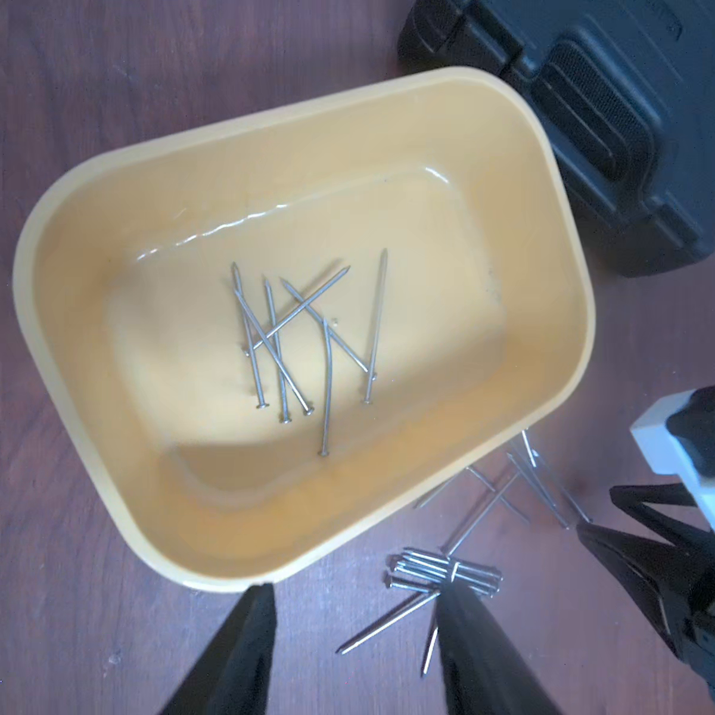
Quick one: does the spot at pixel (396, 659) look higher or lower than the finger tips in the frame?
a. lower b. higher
a
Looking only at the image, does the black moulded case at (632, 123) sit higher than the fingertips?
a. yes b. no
a
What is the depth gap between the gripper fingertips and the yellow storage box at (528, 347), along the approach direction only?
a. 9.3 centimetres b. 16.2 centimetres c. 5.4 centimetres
b
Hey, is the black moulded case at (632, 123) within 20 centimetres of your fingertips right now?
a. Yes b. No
b
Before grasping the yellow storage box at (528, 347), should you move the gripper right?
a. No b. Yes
b
